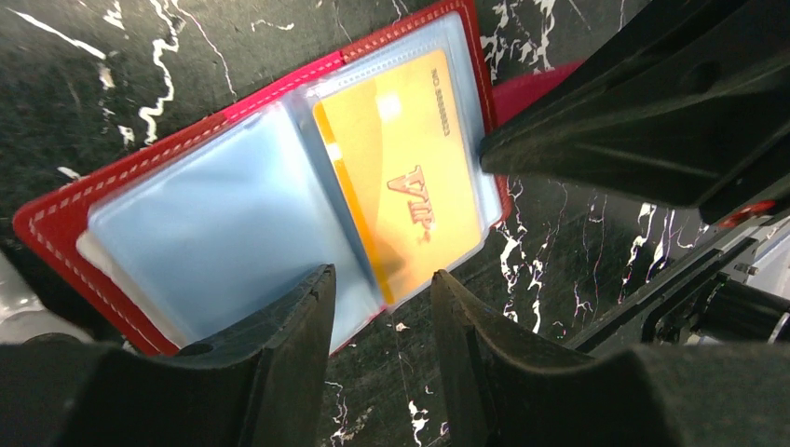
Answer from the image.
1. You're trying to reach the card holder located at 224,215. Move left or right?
Left for the card holder located at 224,215.
